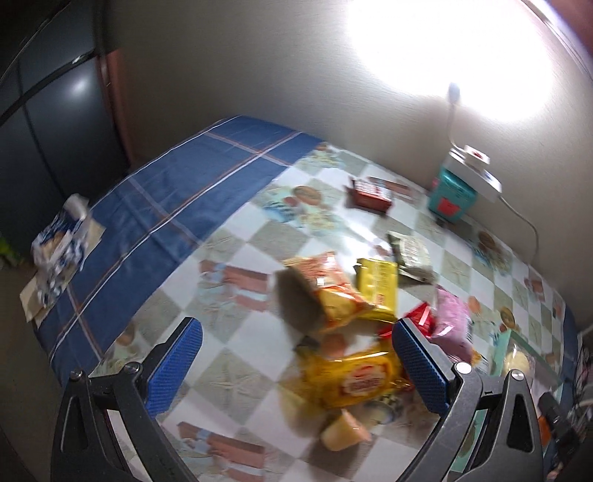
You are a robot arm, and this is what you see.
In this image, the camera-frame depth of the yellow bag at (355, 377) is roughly 7.0 inches.
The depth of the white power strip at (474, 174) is 11.0 inches.
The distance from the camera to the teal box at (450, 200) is 13.0 inches.
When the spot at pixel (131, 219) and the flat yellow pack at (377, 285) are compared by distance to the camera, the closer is the flat yellow pack at (377, 285).
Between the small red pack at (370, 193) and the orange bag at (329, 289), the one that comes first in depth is the orange bag.
